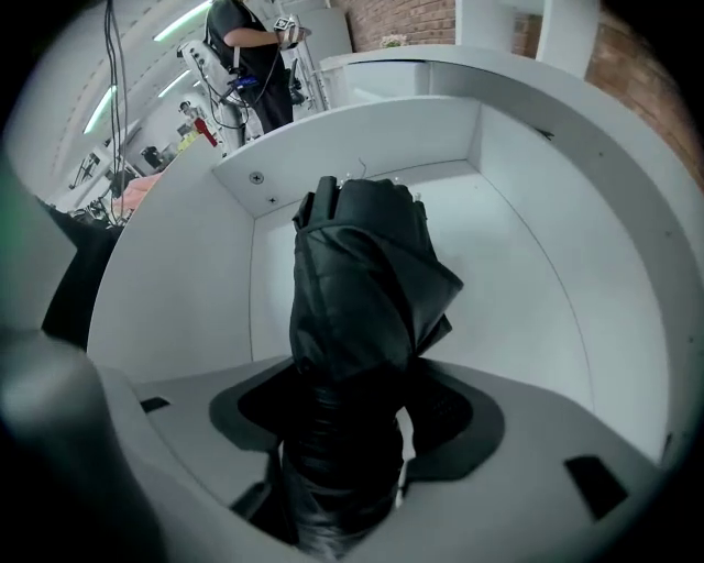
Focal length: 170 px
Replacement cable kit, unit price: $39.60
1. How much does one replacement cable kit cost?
$39.60
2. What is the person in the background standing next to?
The person is standing next to white equipment with cables hanging from it.
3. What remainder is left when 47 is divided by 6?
The remainder is 5, because 6 times 7 is 42.
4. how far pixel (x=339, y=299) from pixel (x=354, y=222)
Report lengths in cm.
4 cm
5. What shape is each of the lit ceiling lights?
The lit ceiling lights are long, thin strips.
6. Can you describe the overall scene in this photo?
A gripper holds a dark, folded item that looks like an umbrella over a white, open compartment. In the background, a person in dark clothes stands beside white equipment with cables. There are bright strip lights and a brick wall further back.
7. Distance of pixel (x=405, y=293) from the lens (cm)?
8 cm
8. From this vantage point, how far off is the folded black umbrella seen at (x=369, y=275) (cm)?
8 cm
